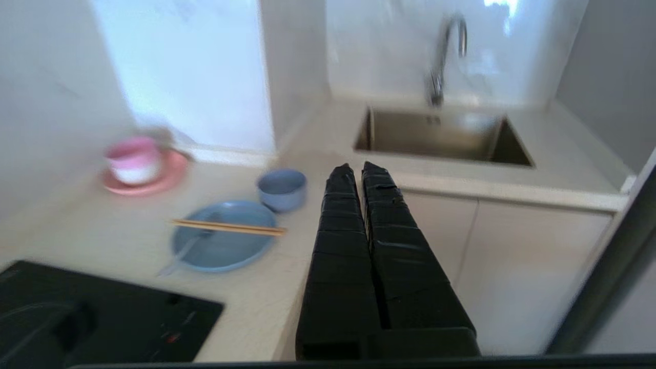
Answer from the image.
Could you estimate how far the point at [564, 260] is from the camera? Round it.
92 cm
Estimate how far from the lens the point at [169, 304] is. Round it.
52 cm
In this image, is the point at [211, 286] over 120 cm away from the camera? True or false?
false
Need the farther of the point at [367, 24] and the point at [244, 314] from the camera.
the point at [367, 24]
Measured from the camera, is the point at [407, 97] farther than the point at [42, 150]? True or false?
true
Distance, the point at [564, 260] to the point at [42, 150]? Round it.
129 cm
